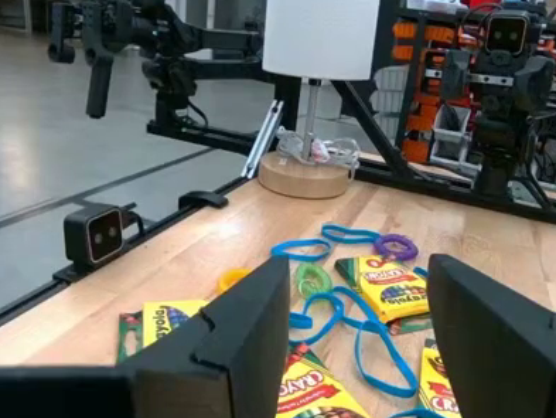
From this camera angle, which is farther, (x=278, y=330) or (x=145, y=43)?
(x=145, y=43)

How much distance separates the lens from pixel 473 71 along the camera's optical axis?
0.547 meters

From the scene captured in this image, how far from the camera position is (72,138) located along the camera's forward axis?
144.57 inches

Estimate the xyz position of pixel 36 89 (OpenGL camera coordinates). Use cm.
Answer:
(-246.5, 122.0, -480.7)

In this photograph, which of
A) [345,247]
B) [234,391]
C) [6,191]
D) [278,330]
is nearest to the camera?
[234,391]

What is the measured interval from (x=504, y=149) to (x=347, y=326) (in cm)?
44.3

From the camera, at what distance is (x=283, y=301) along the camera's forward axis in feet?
0.299

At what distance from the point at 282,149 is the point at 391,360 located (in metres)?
0.439

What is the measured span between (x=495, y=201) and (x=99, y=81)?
2.213ft

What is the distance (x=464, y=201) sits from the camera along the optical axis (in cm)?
70.9

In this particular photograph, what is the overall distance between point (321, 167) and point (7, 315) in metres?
0.448

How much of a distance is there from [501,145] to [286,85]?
1.169 feet

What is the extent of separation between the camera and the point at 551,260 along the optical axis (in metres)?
0.552

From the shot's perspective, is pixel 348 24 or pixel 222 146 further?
pixel 222 146

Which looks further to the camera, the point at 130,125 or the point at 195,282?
the point at 130,125

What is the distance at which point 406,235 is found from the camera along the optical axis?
1.906 feet

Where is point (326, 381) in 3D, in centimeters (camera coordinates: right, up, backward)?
(3.4, -11.9, -31.7)

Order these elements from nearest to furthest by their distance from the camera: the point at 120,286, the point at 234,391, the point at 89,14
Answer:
the point at 234,391 < the point at 120,286 < the point at 89,14

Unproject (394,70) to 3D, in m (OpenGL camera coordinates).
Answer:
(0.717, 0.854, -2.738)

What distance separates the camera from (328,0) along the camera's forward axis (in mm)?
568

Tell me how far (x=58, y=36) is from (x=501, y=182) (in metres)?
0.741

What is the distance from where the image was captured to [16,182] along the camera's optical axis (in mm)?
2788

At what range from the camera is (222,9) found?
174.64 inches
